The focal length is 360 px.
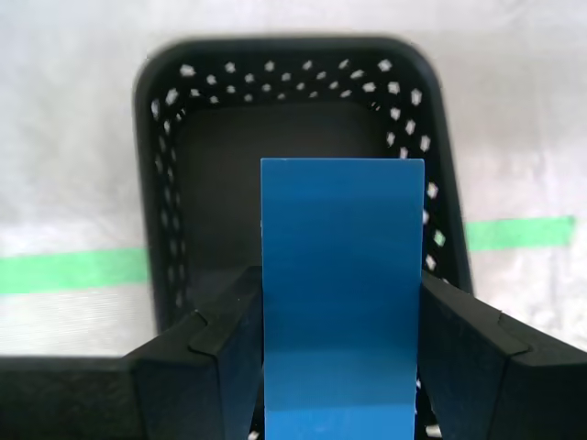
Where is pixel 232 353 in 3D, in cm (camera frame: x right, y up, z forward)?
(-1.3, -2.4, 6.6)

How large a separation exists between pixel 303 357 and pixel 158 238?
0.268ft

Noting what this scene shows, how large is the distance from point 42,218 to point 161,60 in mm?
107

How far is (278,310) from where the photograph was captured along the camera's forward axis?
0.092 metres

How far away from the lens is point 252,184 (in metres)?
0.205

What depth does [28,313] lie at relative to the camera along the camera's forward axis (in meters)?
0.180

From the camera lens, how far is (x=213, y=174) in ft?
0.660

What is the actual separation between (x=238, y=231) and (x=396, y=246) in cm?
12.5

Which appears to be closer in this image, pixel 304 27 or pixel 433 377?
pixel 433 377

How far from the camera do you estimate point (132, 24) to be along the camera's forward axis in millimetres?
199

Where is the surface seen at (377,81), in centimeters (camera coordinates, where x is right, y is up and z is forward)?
(4.1, 7.7, 19.2)

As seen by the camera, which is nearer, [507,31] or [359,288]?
[359,288]

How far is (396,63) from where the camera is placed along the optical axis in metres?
0.175

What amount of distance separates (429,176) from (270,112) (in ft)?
0.318

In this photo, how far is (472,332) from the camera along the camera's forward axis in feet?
0.218

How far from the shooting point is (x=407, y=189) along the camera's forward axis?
9.0 cm

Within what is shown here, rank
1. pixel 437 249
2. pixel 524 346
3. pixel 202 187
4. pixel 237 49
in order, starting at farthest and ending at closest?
pixel 202 187, pixel 437 249, pixel 237 49, pixel 524 346

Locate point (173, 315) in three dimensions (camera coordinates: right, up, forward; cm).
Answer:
(-5.3, -3.8, 14.9)

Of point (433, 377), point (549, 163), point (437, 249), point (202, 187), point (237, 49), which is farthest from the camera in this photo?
point (549, 163)

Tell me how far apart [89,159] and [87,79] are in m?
0.044

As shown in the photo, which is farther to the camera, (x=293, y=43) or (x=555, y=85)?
(x=555, y=85)

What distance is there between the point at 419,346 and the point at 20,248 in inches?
7.73

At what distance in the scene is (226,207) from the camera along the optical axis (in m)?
0.201
